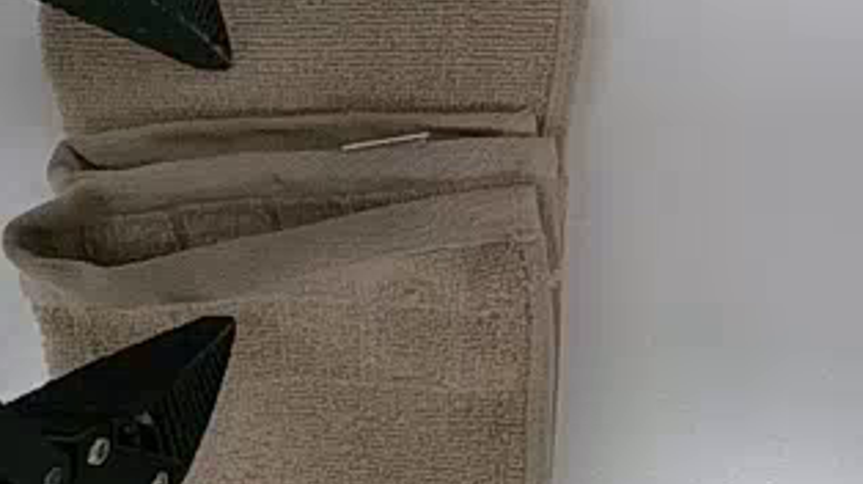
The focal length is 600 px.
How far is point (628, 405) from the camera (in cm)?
23.4
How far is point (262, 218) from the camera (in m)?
0.197
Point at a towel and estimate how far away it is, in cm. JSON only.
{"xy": [402, 400], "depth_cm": 21.3}
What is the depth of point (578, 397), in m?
0.235
